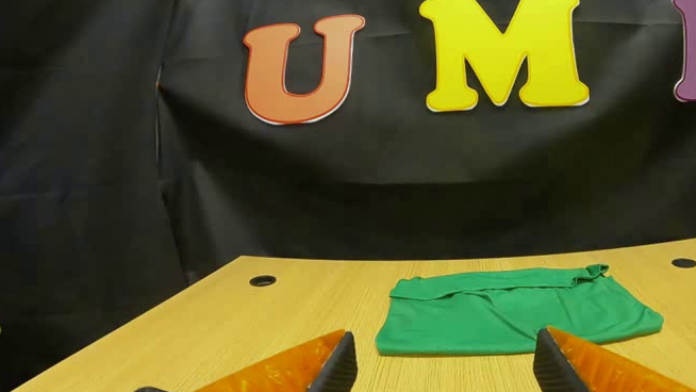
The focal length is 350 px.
depth order the green shirt @ (510, 311) vs the spot at pixel (312, 322) - farther ... spot at pixel (312, 322)
dist the spot at pixel (391, 306) to the green shirt @ (510, 311) (inches) ... 7.1
distance from camera to the spot at pixel (497, 104) (inches) ... 24.3
larger camera distance the spot at pixel (391, 306) or the spot at pixel (395, 35) ... spot at pixel (395, 35)
the spot at pixel (395, 160) z distance from camera (inches) ... 28.1
